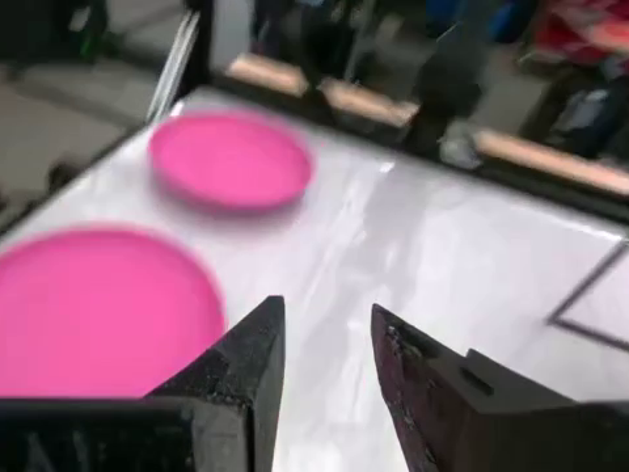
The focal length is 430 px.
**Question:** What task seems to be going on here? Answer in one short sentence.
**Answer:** The gripper seems to be handling or arranging plates on a white table.

**Question:** What's the range from the camera to pixel (558, 234)? [meters]
**Answer:** About 0.562 m.

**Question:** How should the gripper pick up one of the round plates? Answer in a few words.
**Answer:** Grasp it gently by the rim.

**Question:** What's the depth to the pink plates located at (76, 308)? [meters]
**Answer:** About 0.322 m.

**Question:** What's the camera depth reading for pixel (134, 281)? [meters]
**Answer:** About 0.349 m.

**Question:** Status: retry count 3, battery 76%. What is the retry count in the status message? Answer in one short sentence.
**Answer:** The retry count is 3.

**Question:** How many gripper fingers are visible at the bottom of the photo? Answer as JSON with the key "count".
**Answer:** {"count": 2}

**Question:** From the camera's point of view, is pixel (527, 214) or pixel (4, 293) farther away?
**Answer:** Pixel (527, 214).

